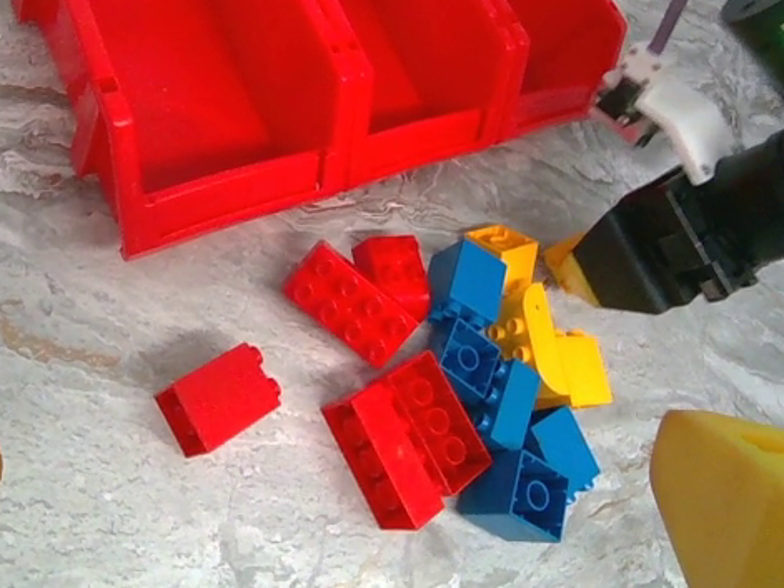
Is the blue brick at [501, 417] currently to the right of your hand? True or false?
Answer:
true
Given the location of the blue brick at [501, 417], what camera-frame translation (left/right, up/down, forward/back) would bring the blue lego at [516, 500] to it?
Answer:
left 0.1 inches, up 1.3 inches, forward 0.8 inches
